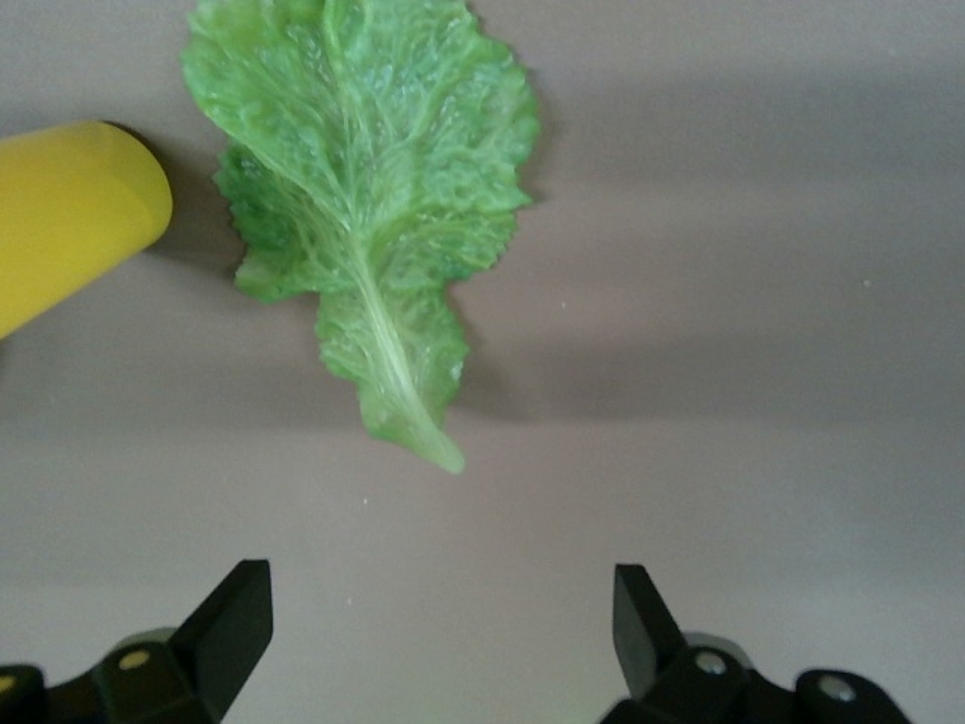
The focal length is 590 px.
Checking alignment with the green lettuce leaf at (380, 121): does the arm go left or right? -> left
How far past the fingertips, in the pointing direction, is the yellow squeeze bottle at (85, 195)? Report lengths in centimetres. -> 2.8 centimeters
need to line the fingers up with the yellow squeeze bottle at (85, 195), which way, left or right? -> left
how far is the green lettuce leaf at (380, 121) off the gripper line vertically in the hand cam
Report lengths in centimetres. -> 13.6 centimeters up
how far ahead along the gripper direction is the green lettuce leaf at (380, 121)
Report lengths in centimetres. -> 4.3 centimeters
